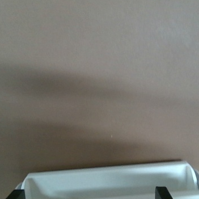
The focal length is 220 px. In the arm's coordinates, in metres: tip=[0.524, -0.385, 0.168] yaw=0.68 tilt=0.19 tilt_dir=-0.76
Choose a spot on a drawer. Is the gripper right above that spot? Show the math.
Drawer: pixel (110, 180)
Where the gripper would land: (95, 119)
Offset right in the picture ≈ 0.020 m
Offset up in the picture ≈ -0.091 m
Picture right, in the arm's axes = (cos(yaw), sin(yaw)) = (cos(0.68), sin(0.68)) = (0.778, 0.629)
Picture up, in the arm's axes = (-sin(yaw), cos(yaw)) = (-0.629, 0.778)
Move = offset right × picture right + offset up × picture up = 0.020 × (0.778, 0.629) + (-0.091) × (-0.629, 0.778) = (0.073, -0.058) m
Goal = tip + move = (0.524, -0.385) + (0.073, -0.058) = (0.597, -0.443) m
Distance to move = √(0.073² + (-0.058)²) = 0.093 m
Lined up (within 0.02 m)? 0.093 ≥ 0.02, so no
